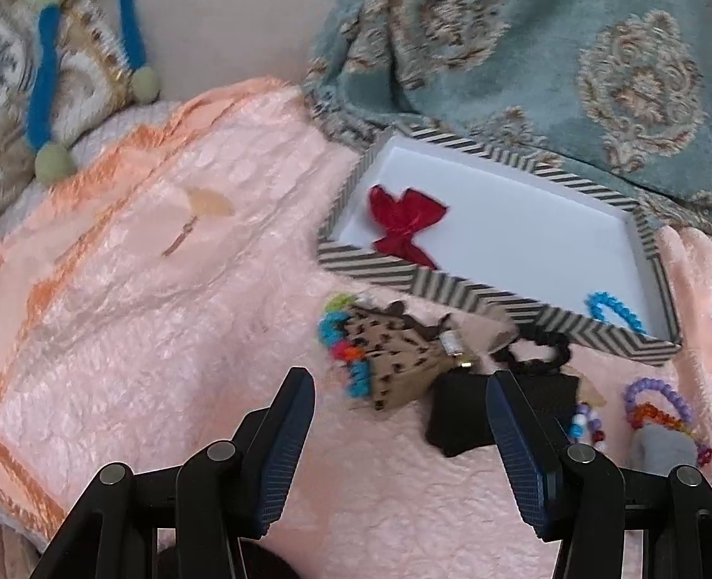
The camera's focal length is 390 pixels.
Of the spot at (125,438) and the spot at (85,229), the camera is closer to the spot at (125,438).
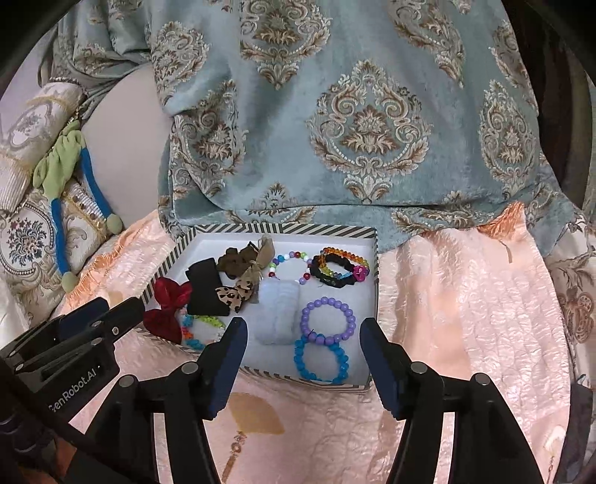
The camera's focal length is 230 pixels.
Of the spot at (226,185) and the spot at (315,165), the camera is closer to the spot at (315,165).
